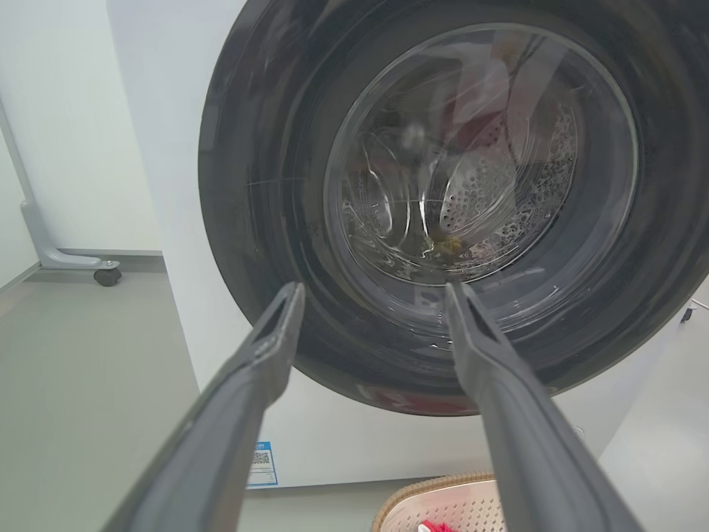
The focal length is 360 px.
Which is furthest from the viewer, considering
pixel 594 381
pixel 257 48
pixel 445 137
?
pixel 594 381

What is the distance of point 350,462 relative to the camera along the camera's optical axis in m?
0.545

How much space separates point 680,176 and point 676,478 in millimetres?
632

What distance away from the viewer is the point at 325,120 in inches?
11.70

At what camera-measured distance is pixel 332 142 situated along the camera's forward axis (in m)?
0.311

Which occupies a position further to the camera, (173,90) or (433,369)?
(433,369)

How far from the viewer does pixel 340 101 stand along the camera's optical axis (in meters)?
0.291

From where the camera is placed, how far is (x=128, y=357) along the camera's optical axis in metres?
0.760

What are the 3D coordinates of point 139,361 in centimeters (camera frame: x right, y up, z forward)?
(-44.5, -19.8, 75.1)

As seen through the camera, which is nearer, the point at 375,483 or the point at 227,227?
the point at 227,227

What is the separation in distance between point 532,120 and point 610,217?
135 millimetres

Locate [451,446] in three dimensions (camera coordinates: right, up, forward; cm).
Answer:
(15.6, -28.9, 55.4)

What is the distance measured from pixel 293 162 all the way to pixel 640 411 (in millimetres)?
894

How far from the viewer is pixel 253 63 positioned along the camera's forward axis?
25.5cm

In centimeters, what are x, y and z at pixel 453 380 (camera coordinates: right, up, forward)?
(11.6, -13.3, 41.0)

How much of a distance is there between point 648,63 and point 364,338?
1.156 ft

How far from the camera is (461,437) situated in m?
0.541

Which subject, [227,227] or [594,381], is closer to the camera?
[227,227]

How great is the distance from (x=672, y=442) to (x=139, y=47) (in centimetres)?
104.4

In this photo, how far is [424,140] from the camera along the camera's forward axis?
34.9 cm

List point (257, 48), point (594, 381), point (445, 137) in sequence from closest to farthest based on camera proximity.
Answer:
1. point (257, 48)
2. point (445, 137)
3. point (594, 381)

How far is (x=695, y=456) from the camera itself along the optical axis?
638 mm

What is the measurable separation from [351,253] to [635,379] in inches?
18.05
